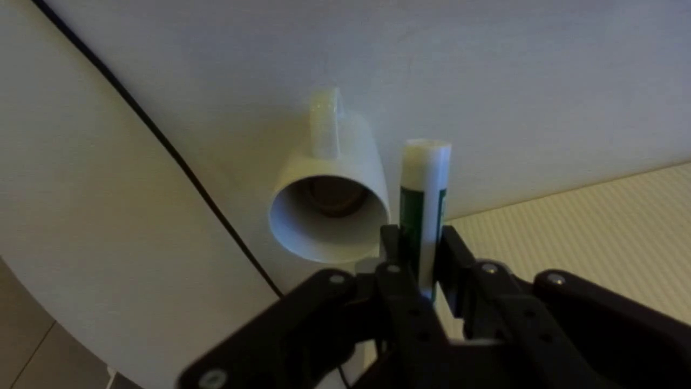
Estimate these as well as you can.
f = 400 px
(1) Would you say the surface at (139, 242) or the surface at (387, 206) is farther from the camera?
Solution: surface at (139, 242)
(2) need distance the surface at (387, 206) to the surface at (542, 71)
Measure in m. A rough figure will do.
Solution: 0.16
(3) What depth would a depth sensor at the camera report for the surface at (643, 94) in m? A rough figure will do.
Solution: 0.30
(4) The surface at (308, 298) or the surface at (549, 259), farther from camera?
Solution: surface at (549, 259)
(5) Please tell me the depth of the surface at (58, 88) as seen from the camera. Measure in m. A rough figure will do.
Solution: 0.33
